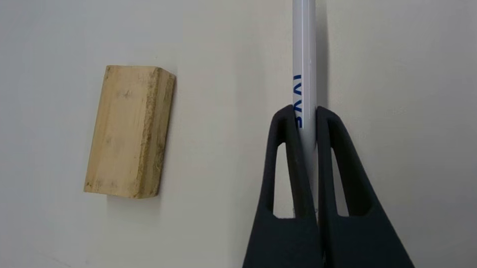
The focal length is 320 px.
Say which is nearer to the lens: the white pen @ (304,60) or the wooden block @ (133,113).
The white pen.
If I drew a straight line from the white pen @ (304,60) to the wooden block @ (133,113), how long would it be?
8.1 cm.
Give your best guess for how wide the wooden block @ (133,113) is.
3.1 cm.
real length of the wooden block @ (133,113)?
5.7 cm.
